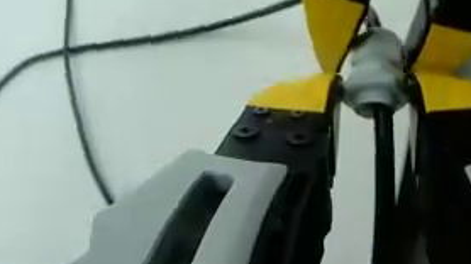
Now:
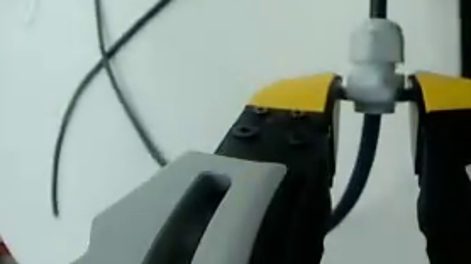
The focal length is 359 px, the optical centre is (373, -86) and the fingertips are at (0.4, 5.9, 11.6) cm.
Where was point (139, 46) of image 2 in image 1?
[104, 62]
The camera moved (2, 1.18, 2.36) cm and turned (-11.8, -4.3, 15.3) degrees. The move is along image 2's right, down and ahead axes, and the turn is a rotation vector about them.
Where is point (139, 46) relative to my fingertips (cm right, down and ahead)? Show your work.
In image 1: (104, 62)
Lens distortion: too large to triangulate
Depth by eye ~ 25.1 cm
Right of the camera ~ -20.5 cm
Down from the camera ~ 11.6 cm
Offset = (right, down, depth) - fingertips = (-20.5, 11.6, 25.1) - (0.4, 5.9, 11.6) = (-20.9, 5.7, 13.5) cm
Between the fingers? no
